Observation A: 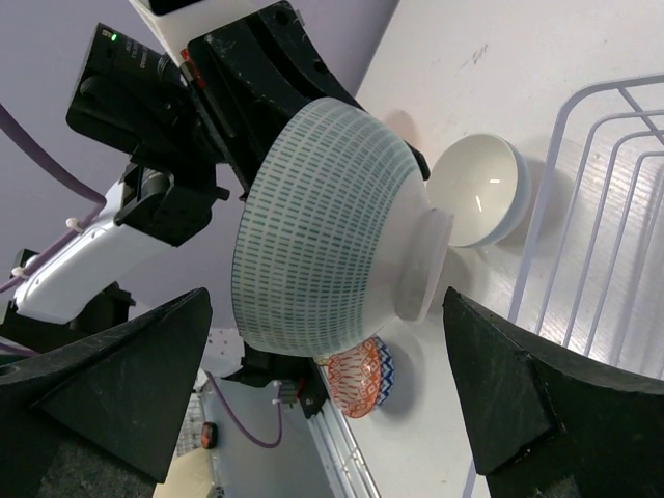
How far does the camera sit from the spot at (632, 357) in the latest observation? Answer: ~32cm
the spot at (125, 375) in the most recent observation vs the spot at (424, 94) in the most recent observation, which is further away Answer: the spot at (424, 94) in the most recent observation
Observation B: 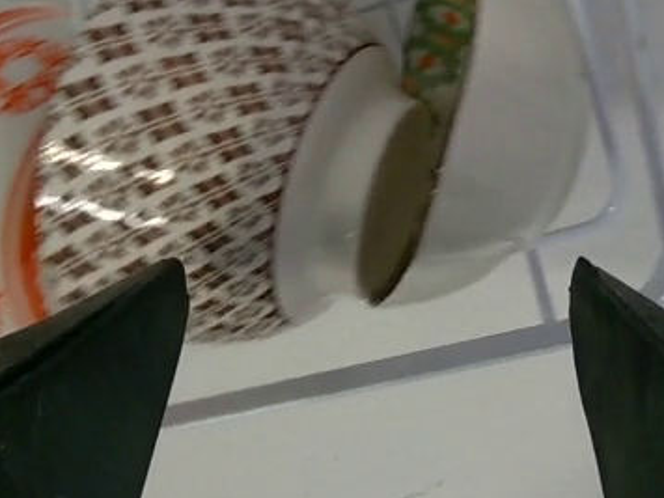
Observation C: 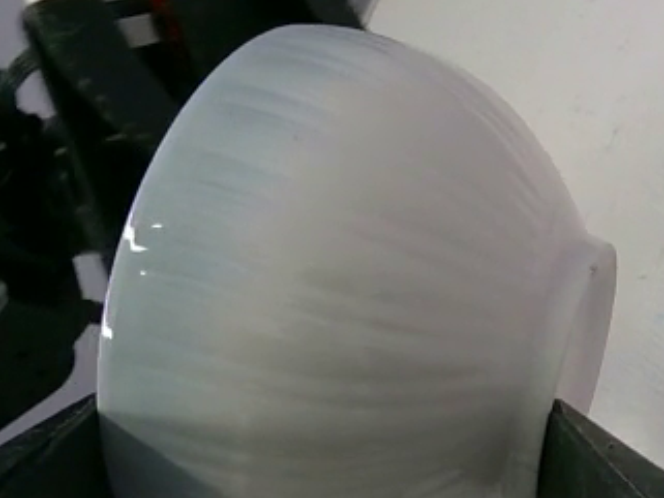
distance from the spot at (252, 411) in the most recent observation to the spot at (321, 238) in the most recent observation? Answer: ~3cm
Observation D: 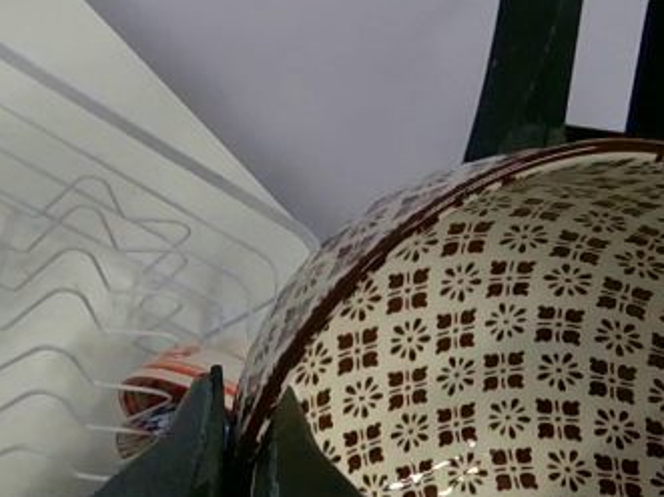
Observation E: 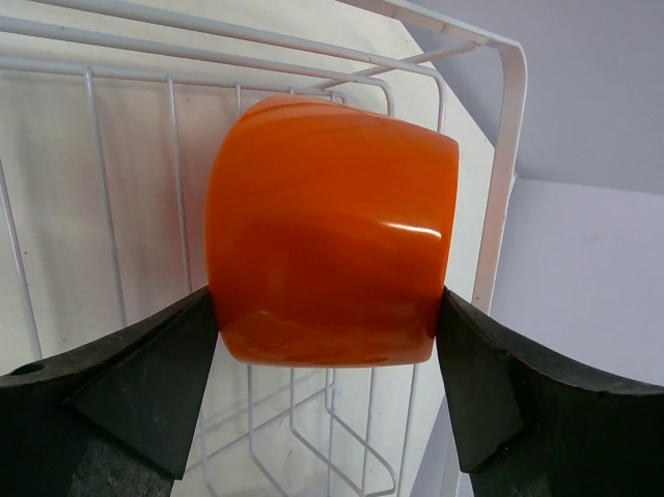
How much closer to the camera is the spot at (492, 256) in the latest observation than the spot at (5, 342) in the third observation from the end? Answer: 11cm
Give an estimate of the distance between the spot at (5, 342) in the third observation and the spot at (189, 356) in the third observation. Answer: ~23cm
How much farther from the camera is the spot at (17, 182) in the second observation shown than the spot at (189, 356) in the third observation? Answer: 5cm
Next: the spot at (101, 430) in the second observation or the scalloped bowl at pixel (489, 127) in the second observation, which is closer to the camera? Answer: the spot at (101, 430) in the second observation
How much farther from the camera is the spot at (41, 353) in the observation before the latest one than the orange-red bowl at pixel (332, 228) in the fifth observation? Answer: 37cm
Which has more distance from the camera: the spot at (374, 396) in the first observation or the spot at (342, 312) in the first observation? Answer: the spot at (374, 396) in the first observation
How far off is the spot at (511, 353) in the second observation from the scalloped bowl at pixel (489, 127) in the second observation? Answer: ~20cm
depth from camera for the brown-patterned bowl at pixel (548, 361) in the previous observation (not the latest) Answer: ~18cm
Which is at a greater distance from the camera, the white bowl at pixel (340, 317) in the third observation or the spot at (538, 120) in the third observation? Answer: the spot at (538, 120) in the third observation
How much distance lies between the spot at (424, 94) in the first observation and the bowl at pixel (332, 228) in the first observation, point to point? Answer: ~52cm
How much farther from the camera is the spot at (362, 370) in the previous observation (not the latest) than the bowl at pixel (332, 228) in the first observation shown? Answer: 4cm
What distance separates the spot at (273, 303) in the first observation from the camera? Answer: ~14cm
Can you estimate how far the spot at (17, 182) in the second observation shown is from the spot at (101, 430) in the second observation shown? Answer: ~8cm
